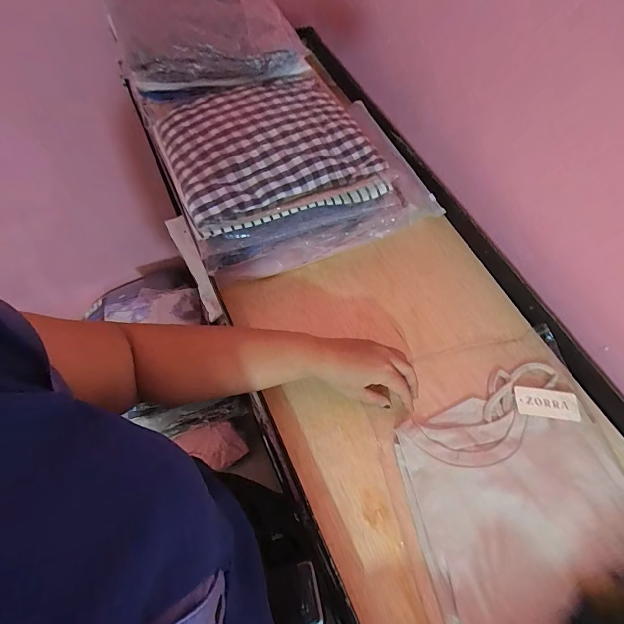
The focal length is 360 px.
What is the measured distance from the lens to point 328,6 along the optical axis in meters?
0.784

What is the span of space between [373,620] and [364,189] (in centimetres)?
49.0

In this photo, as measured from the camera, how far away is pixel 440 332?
0.509 metres

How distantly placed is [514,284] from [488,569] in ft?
1.204

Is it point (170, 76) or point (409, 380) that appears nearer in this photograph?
point (409, 380)

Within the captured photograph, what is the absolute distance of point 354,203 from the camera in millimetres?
512

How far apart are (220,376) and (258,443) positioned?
0.927 metres

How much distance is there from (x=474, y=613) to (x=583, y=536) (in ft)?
0.461

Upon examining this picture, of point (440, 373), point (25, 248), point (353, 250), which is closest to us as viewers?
point (440, 373)

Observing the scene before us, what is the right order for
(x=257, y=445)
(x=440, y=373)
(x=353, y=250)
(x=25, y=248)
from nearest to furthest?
(x=440, y=373)
(x=353, y=250)
(x=25, y=248)
(x=257, y=445)

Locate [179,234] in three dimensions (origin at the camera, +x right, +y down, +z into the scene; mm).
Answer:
(-329, -193, 899)

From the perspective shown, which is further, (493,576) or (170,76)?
(170,76)

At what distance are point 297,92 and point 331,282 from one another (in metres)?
0.280

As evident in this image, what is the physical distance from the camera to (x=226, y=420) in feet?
3.921

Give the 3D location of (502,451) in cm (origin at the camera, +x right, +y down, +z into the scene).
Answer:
(22.6, 16.5, 42.9)

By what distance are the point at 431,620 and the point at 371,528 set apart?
9.4 centimetres

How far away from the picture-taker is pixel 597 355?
0.593 m

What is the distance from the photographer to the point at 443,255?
0.568m

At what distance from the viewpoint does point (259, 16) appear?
20.99 inches

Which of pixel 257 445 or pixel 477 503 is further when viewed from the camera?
pixel 257 445

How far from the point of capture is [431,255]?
565mm

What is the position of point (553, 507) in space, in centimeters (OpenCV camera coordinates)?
(26.3, 21.3, 39.4)

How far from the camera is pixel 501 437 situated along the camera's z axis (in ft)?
1.439
